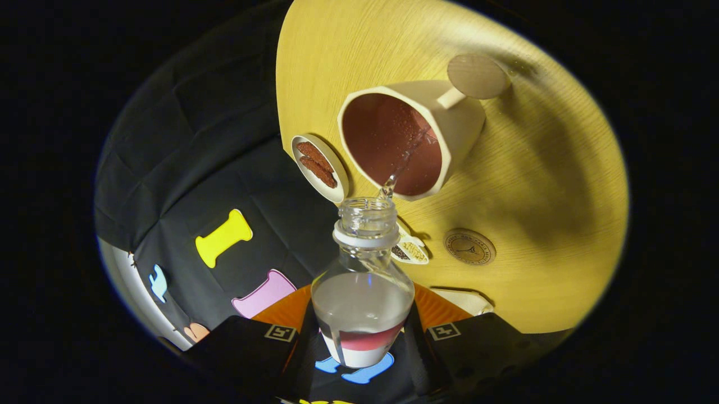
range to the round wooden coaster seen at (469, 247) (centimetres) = 26
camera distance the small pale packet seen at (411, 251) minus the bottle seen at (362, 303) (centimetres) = 31
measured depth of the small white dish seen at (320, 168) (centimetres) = 44
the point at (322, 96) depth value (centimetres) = 26
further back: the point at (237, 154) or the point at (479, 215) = point at (237, 154)
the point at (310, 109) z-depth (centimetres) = 31
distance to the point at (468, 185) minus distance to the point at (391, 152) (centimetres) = 6
